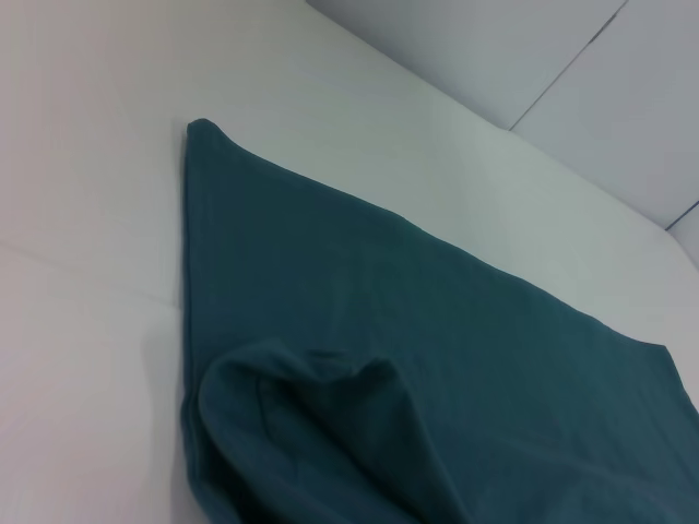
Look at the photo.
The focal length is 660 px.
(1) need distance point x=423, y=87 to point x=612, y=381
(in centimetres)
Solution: 43.6 centimeters
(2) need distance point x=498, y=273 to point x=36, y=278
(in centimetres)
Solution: 38.9 centimeters
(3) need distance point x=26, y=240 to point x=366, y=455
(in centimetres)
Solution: 18.4 centimeters
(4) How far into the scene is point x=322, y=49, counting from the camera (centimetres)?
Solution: 70.3 centimeters
